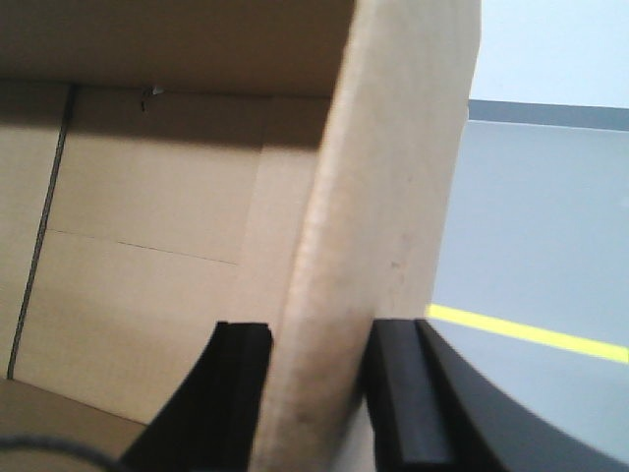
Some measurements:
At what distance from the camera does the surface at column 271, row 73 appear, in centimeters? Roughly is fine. approximately 31 centimeters
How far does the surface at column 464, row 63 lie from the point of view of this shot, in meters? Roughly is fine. approximately 0.20 meters
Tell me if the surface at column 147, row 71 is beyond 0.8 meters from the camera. no
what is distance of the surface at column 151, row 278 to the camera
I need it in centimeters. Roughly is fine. approximately 38 centimeters
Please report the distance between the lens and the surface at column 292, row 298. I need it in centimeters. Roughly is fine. approximately 9 centimeters
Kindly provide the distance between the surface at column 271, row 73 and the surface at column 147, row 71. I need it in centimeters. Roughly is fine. approximately 11 centimeters
